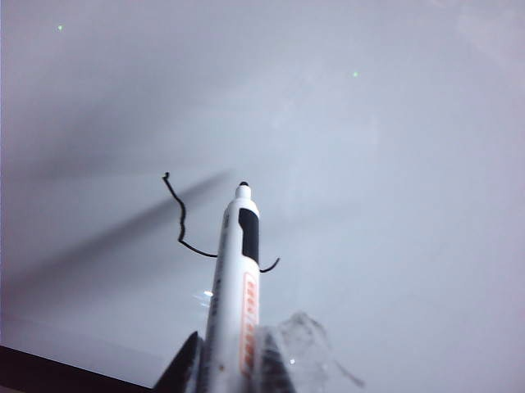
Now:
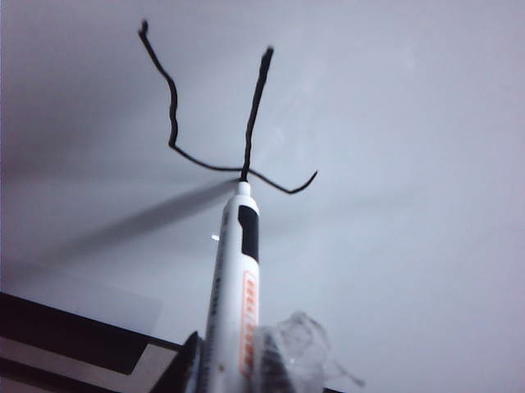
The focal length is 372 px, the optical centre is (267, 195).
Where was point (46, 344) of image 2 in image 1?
out of view
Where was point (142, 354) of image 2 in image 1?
out of view
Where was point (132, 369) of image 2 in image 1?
out of view
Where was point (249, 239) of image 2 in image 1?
on the gripper
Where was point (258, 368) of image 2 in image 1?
on the gripper
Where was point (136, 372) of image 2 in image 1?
out of view
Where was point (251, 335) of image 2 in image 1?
on the gripper
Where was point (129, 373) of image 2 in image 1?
out of view
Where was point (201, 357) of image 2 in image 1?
on the gripper
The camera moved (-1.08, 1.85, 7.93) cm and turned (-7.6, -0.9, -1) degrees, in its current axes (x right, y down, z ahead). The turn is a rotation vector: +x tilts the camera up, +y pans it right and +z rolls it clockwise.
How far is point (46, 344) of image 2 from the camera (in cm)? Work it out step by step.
In image 1: out of view, so can't triangulate
Estimated depth ≈ 34.4 cm
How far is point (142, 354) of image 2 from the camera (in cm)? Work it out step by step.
In image 1: out of view, so can't triangulate
Estimated depth ≈ 35.2 cm
